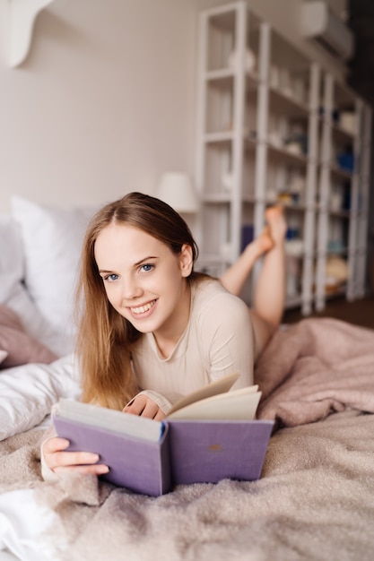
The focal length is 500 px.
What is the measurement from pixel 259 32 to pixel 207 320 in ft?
9.61

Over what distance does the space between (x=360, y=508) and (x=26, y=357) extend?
2.94ft

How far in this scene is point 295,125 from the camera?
14.5ft

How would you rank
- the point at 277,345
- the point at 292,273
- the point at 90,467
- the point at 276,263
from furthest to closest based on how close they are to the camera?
the point at 292,273
the point at 276,263
the point at 277,345
the point at 90,467

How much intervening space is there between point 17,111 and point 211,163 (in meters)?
1.60

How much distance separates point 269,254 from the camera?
195cm

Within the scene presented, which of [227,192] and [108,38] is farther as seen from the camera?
[227,192]

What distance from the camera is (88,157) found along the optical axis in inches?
92.2

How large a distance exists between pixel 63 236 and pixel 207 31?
1.93 meters

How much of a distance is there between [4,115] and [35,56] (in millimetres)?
314

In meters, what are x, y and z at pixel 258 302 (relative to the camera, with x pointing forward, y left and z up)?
(1.89, -0.27, -0.08)

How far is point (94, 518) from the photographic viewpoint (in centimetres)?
68

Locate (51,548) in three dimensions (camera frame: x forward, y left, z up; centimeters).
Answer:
(66, 18, -35)

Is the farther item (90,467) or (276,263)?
(276,263)

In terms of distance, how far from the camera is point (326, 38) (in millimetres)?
4289

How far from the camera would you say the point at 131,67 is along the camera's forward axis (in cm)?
257

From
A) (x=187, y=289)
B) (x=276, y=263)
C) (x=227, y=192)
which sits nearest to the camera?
(x=187, y=289)

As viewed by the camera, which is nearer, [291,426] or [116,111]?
[291,426]

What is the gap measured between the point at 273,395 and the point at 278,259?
765 mm

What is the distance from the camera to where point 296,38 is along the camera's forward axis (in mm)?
4180

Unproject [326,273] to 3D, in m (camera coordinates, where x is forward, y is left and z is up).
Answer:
(4.75, -1.33, 0.06)

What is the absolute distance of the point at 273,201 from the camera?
3592 millimetres

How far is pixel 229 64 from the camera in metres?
3.13
